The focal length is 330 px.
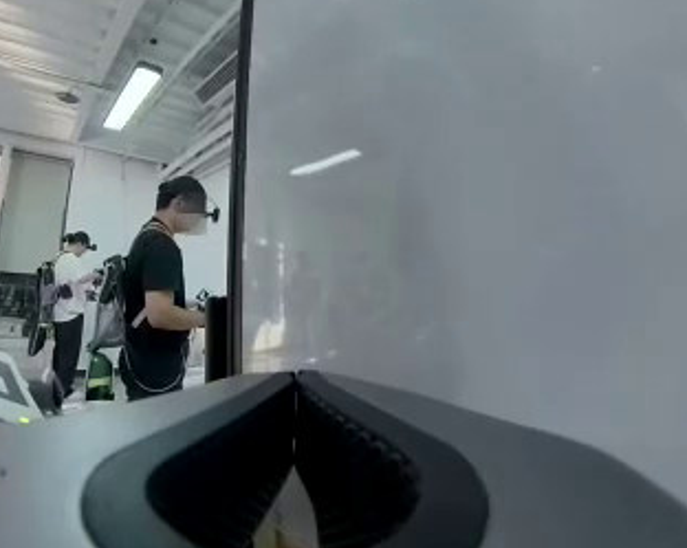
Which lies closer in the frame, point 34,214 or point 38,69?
point 38,69

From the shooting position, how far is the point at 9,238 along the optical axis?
2662mm

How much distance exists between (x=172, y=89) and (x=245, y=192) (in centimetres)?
308.8

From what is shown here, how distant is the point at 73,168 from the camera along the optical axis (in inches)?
120.88

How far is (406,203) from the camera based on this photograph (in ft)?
0.542

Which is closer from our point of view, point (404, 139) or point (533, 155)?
point (533, 155)

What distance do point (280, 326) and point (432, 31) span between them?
0.204 m

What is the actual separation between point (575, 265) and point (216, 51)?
2753mm

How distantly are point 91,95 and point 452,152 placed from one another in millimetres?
3273

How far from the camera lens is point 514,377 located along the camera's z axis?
135mm

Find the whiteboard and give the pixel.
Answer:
(648, 91)

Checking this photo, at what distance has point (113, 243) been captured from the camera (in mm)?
3539

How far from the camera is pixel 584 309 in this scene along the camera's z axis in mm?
117

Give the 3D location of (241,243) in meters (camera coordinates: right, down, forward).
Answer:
(-0.081, -0.023, 0.254)

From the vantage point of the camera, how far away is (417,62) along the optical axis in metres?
0.155

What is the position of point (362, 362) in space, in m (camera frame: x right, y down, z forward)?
(0.010, 0.048, 0.184)

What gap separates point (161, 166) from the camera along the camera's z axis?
3.871 meters

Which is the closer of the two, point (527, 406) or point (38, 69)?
point (527, 406)
